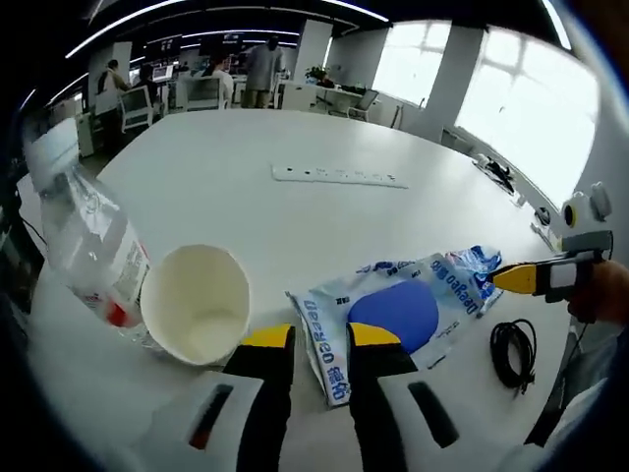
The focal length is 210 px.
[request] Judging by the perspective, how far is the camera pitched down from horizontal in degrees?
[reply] 44
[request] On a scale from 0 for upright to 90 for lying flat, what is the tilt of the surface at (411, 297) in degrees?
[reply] 89
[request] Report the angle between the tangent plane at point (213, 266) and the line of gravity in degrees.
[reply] 13
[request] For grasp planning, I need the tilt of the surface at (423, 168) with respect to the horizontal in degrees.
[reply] 0
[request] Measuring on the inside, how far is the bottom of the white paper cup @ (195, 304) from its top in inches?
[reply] 3.1
